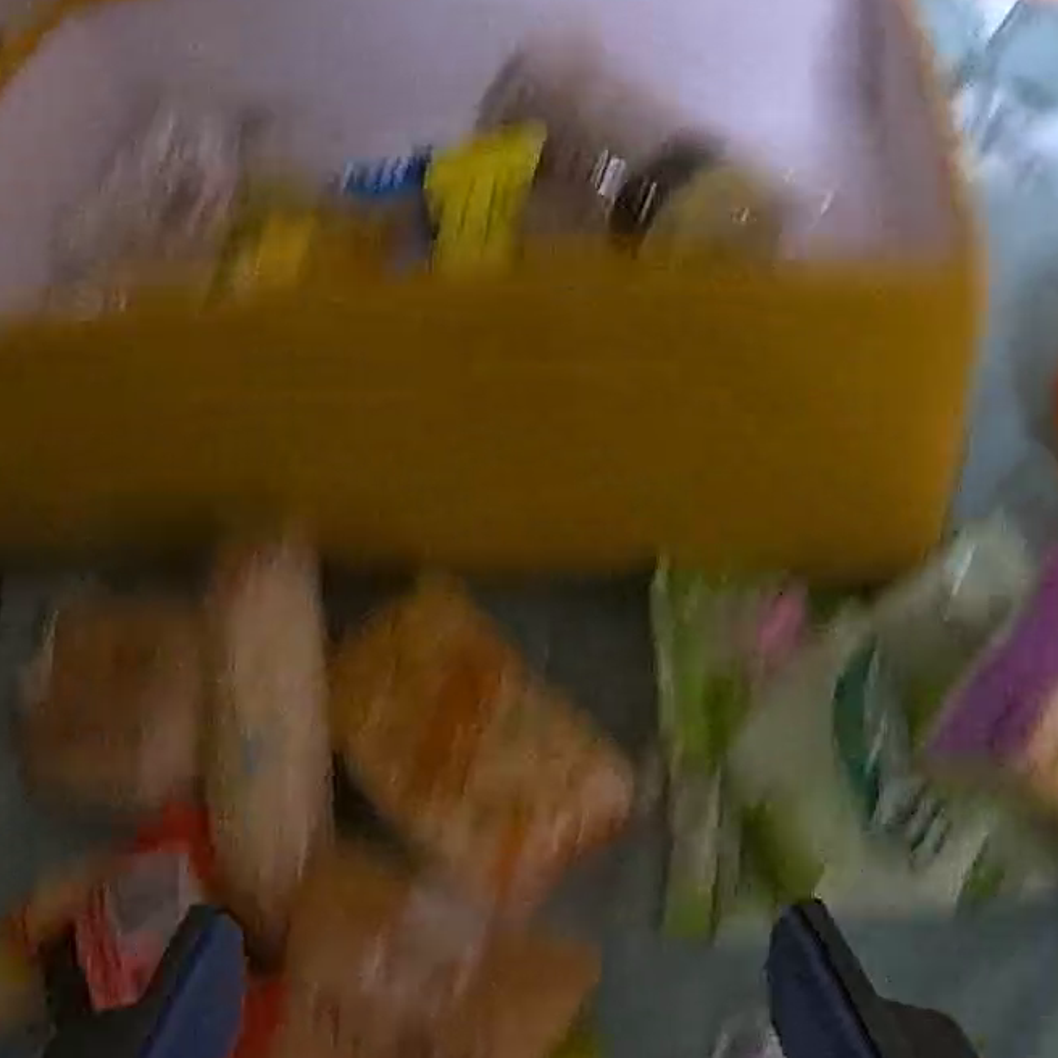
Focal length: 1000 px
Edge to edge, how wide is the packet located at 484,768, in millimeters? about 46 mm
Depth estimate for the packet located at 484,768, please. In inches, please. about 8.6 in
